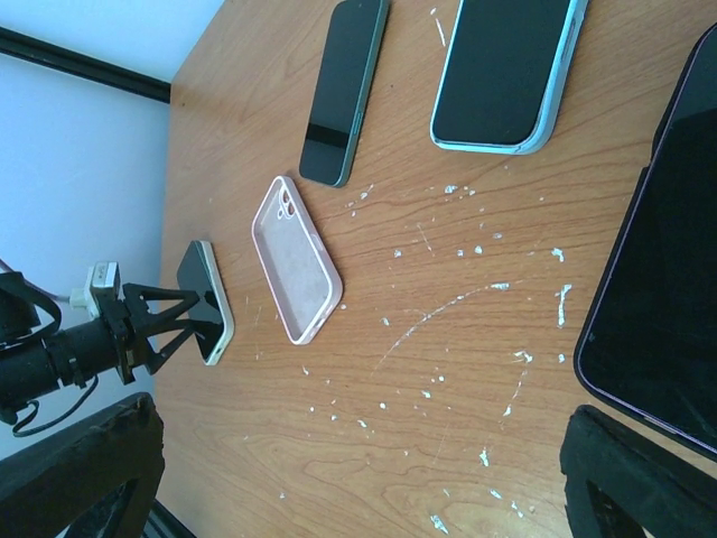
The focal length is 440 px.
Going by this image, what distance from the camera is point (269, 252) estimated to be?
0.425m

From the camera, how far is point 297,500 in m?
0.359

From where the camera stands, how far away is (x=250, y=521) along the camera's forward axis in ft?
1.365

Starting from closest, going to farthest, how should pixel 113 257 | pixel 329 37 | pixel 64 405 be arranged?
pixel 329 37 → pixel 64 405 → pixel 113 257

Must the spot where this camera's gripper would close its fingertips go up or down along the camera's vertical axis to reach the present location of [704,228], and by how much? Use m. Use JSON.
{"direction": "up", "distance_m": 0.046}

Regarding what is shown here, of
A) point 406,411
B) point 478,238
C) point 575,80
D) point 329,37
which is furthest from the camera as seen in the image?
point 329,37

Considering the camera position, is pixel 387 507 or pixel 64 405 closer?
pixel 387 507

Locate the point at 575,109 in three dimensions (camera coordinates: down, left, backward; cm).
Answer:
(-7.5, -10.3, -20.7)

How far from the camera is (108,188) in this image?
77.0 centimetres

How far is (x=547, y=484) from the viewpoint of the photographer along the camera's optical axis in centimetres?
20.1

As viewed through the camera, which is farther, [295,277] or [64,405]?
[64,405]

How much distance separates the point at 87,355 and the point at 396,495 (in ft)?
1.106

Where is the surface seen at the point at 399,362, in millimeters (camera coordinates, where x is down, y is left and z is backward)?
(62, -27, -283)

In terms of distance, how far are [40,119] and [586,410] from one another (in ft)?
2.941

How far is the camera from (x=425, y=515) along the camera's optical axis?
25.4 cm

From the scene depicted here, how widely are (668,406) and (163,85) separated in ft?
3.011

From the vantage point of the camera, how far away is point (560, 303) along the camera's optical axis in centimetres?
20.4

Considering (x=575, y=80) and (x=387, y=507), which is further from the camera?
(x=387, y=507)

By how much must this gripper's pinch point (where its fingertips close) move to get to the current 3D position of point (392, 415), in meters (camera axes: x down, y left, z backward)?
(0.063, -0.021, -0.187)

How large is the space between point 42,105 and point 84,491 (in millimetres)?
866

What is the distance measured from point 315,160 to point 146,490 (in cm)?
30.9

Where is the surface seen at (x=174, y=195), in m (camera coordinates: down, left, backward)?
(-0.116, 0.300, -0.713)

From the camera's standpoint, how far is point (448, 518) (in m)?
0.242

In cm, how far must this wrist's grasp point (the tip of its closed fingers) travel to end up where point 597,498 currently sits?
4.7

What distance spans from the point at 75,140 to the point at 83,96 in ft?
0.272

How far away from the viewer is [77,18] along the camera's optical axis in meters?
0.664

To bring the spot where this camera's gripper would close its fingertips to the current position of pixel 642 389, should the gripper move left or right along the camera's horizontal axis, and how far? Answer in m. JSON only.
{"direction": "right", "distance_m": 0.106}
